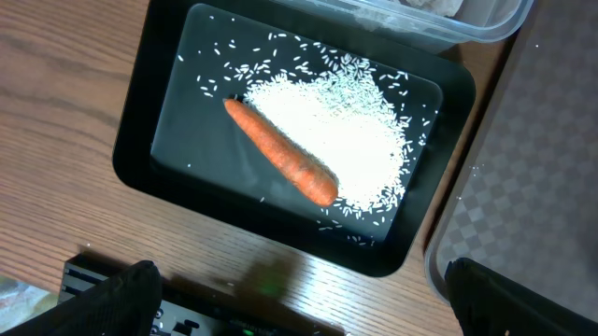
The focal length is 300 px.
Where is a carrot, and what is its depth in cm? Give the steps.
Pixel: (279, 152)
Opposite edges: (229, 99), (333, 202)
Size in pixels = sqrt((333 - 229)^2 + (202 - 99)^2) = 146 px
Real size: about 13.3 cm
Depth = focal length * real size / size in pixels = 300 * 13.3 / 146 = 27.3 cm
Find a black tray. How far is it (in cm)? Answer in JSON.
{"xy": [182, 140], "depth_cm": 29.9}
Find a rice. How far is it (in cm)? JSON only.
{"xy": [350, 118], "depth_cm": 27.9}
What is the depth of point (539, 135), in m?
0.264
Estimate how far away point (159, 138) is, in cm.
30.0
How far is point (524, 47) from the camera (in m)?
0.255
